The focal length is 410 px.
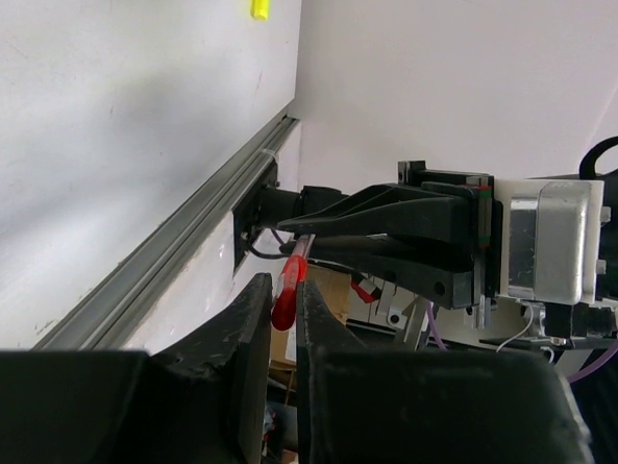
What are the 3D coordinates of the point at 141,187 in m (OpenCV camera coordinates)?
(-0.130, -0.035, 0.314)

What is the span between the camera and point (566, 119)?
73.8cm

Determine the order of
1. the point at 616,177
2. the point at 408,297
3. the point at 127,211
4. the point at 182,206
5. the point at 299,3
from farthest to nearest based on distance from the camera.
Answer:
the point at 408,297 → the point at 299,3 → the point at 182,206 → the point at 127,211 → the point at 616,177

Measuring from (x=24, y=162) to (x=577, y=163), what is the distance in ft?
2.832

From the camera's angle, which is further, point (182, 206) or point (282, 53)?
point (282, 53)

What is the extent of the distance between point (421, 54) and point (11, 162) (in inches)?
27.80

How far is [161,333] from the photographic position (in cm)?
37.8

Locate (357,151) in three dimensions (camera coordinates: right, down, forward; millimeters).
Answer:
(101, -167, 857)

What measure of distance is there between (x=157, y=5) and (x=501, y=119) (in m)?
0.663

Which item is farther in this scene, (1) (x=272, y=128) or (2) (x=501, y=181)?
(1) (x=272, y=128)

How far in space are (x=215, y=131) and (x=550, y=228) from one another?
13.59 inches

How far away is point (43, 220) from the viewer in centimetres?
22.2

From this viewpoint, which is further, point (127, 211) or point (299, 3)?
point (299, 3)

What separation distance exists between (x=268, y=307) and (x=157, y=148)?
247 millimetres

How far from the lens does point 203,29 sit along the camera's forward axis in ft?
1.206

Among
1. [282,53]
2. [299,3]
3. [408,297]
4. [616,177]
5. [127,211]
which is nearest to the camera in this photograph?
[616,177]

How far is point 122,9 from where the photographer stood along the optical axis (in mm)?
254

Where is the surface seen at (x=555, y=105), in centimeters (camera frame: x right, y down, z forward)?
(43.7, -22.3, 73.0)

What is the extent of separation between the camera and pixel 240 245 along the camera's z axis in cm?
58.1

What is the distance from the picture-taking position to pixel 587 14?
65.8 cm

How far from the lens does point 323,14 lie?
744mm

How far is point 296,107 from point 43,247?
0.680m

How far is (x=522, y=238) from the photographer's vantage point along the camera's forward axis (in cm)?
19.6
